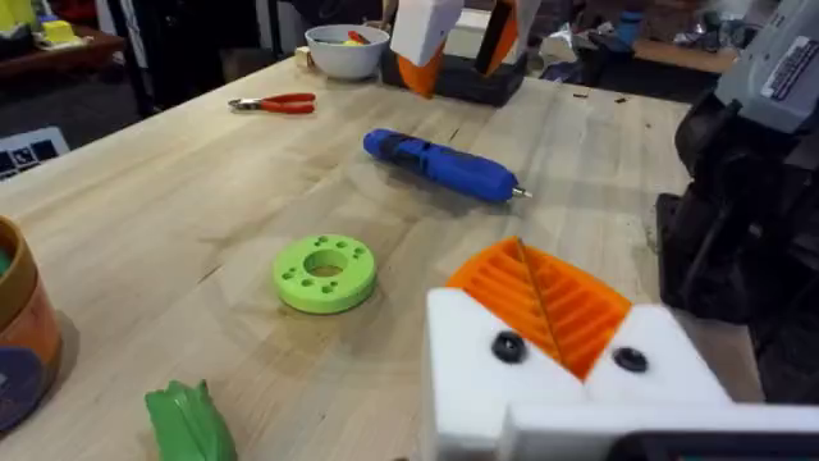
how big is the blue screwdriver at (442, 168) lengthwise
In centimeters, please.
21.3 cm
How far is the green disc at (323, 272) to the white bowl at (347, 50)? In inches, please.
20.1 in
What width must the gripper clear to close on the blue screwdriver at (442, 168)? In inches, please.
1.8 in
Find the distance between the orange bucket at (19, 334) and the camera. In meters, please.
0.278 m
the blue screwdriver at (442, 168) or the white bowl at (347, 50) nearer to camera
the blue screwdriver
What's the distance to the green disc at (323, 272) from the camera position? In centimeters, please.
42.4 cm
